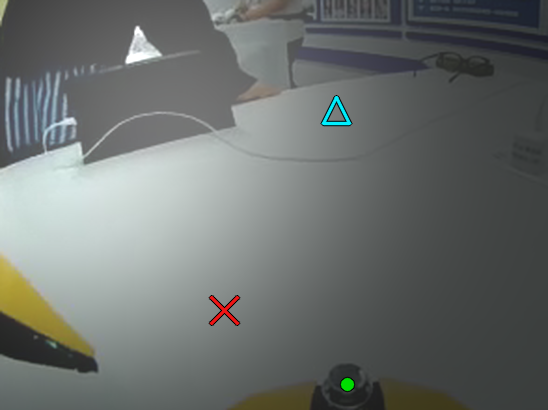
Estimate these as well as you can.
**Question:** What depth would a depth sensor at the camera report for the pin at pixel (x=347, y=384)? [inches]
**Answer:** The camera is 4.0 in from the pin at pixel (x=347, y=384).

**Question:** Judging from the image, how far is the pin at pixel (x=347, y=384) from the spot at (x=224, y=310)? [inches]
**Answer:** Roughly 5.1 in in a straight line.

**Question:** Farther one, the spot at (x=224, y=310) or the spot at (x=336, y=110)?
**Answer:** The spot at (x=336, y=110) is the farther one.

